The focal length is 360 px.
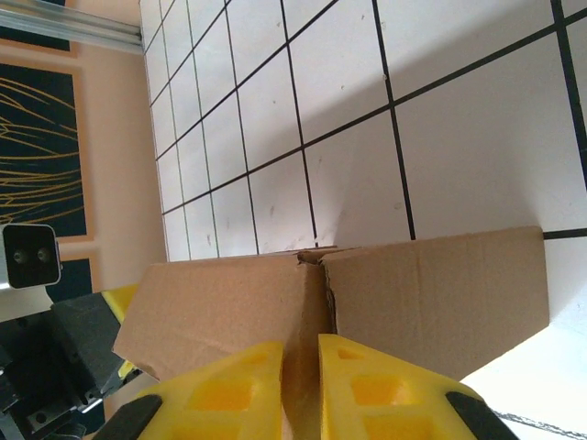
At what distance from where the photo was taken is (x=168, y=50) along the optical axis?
1.872ft

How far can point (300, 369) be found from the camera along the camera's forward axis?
8.9 cm

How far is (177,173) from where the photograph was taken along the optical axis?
578mm

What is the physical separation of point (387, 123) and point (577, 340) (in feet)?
0.548

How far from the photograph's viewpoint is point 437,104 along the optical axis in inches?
8.83

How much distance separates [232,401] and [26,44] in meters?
0.821

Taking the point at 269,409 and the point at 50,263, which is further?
the point at 50,263

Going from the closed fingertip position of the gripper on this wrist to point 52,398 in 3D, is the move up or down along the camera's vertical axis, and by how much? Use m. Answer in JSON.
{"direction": "down", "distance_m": 0.067}

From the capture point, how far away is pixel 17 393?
0.193 meters

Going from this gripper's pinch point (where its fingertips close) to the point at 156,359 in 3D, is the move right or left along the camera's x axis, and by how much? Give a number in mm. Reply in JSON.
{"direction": "left", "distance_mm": 64}

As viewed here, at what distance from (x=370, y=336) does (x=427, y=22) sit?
0.683 ft

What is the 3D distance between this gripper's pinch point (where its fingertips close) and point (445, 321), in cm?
6.5

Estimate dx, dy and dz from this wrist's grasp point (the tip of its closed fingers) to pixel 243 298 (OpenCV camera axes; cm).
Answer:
(-1.8, -1.0, 2.5)

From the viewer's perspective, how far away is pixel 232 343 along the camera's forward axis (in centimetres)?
11.7

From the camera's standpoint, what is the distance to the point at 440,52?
8.65 inches

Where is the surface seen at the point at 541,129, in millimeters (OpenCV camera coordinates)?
(125, -47, 181)

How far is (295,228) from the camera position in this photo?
0.346m

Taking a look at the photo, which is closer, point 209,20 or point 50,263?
point 50,263

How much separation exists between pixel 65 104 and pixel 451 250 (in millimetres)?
756

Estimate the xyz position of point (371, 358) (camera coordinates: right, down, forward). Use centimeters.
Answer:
(1.7, 2.9, 7.6)

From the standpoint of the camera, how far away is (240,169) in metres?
0.420

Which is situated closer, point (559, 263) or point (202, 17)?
point (559, 263)

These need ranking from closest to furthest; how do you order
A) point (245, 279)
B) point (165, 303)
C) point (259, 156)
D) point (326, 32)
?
point (245, 279) < point (165, 303) < point (326, 32) < point (259, 156)

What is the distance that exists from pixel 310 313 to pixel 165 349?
95 millimetres

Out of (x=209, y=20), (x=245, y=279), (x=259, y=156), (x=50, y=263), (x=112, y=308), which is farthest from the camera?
(x=209, y=20)

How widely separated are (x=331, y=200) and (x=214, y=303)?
0.618 ft

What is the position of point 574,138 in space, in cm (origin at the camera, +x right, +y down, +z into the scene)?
(13.4, -4.0, 17.1)
